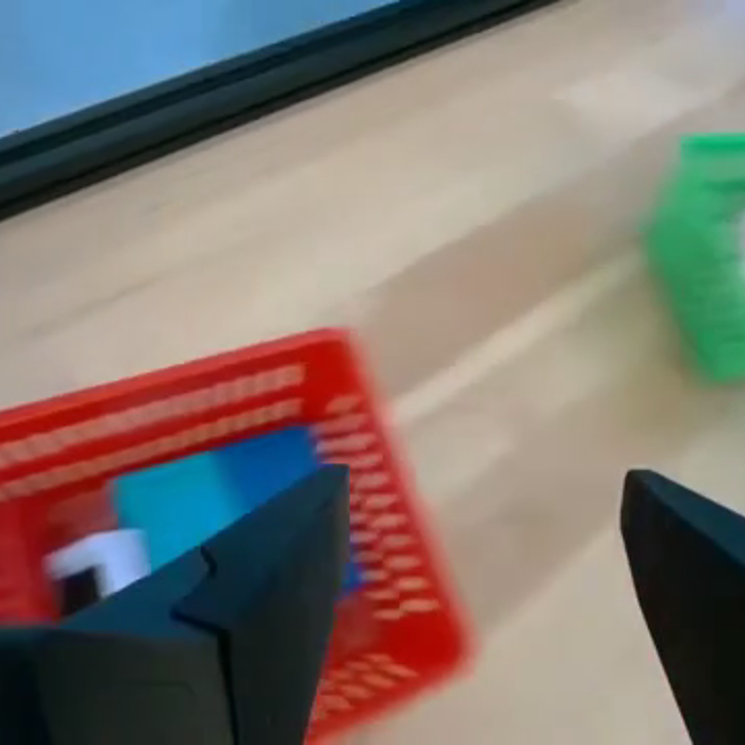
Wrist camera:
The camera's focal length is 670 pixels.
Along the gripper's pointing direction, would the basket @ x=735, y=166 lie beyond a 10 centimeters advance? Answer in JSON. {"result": true}
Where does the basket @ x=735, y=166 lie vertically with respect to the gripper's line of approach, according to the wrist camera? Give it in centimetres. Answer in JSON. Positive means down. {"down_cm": -4.2}
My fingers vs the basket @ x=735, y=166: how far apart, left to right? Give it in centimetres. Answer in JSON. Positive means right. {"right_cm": 13.8}
